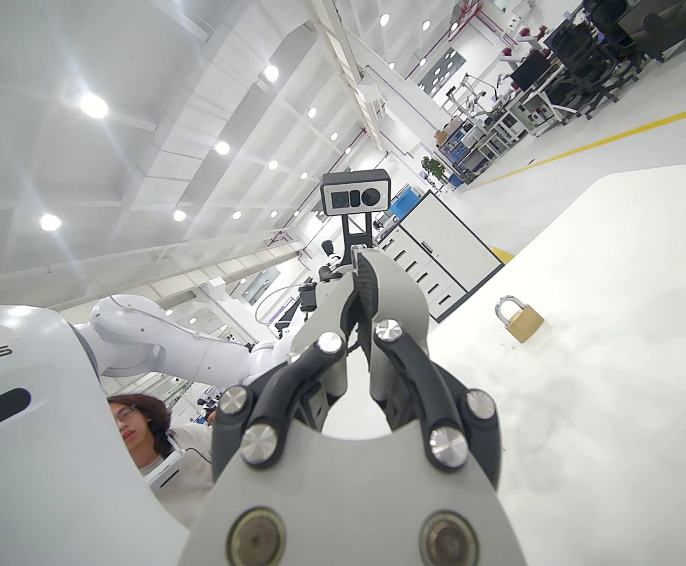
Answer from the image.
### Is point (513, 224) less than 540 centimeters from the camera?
yes

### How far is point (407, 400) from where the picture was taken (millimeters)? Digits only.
74

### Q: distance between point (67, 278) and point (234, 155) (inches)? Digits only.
111.6

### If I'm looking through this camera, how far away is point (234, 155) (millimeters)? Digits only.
3879

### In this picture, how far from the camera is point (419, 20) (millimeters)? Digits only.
4659

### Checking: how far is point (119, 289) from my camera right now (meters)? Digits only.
4.033

